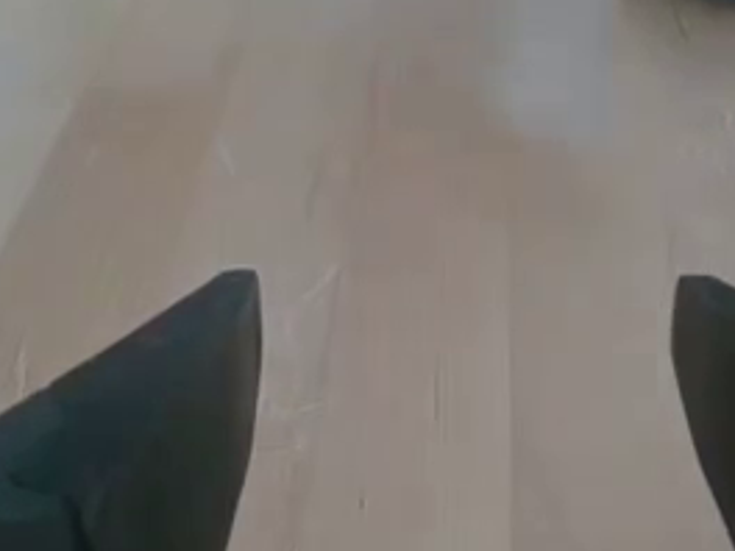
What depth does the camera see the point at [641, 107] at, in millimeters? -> 306 mm.
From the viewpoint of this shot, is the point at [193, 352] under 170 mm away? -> Yes
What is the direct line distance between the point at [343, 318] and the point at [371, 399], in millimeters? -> I'd say 26 mm.
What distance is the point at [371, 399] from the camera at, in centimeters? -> Estimated at 23.1 cm.
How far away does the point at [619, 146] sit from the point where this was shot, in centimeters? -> Looks like 29.3 cm.
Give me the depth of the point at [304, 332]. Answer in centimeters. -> I'd say 24.4 cm.
